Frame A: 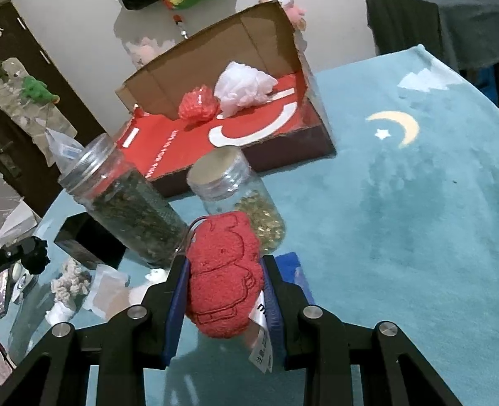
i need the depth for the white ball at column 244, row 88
The white ball at column 244, row 88 has a depth from the camera of 13.4 inches.

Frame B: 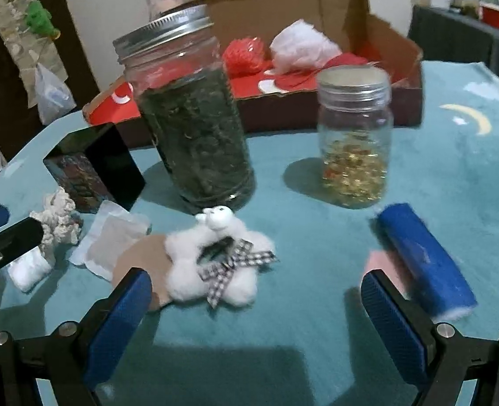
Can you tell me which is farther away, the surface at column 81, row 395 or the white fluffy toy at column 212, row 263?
Comparing the surface at column 81, row 395 with the white fluffy toy at column 212, row 263, the object at greater depth is the white fluffy toy at column 212, row 263.

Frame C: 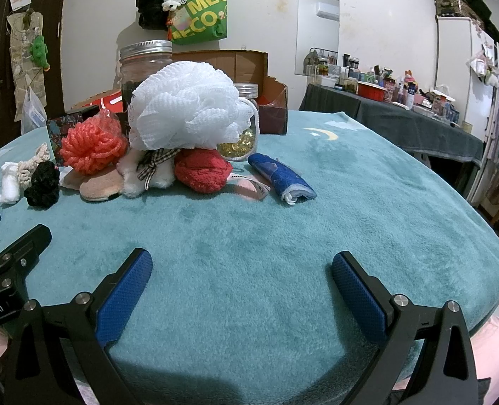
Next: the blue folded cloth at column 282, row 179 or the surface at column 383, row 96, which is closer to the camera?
Of the two, the blue folded cloth at column 282, row 179 and the surface at column 383, row 96, the one nearest the camera is the blue folded cloth at column 282, row 179.

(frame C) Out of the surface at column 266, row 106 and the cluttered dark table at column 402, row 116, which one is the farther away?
Out of the surface at column 266, row 106 and the cluttered dark table at column 402, row 116, the one further from the camera is the cluttered dark table at column 402, row 116.

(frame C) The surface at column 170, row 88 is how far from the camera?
The surface at column 170, row 88 appears at a camera distance of 4.7 inches.

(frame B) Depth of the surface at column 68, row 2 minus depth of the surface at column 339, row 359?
The depth of the surface at column 68, row 2 minus the depth of the surface at column 339, row 359 comes out to 36.9 inches.

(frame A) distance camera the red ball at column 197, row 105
The camera is separated from the red ball at column 197, row 105 by 15.2 inches.

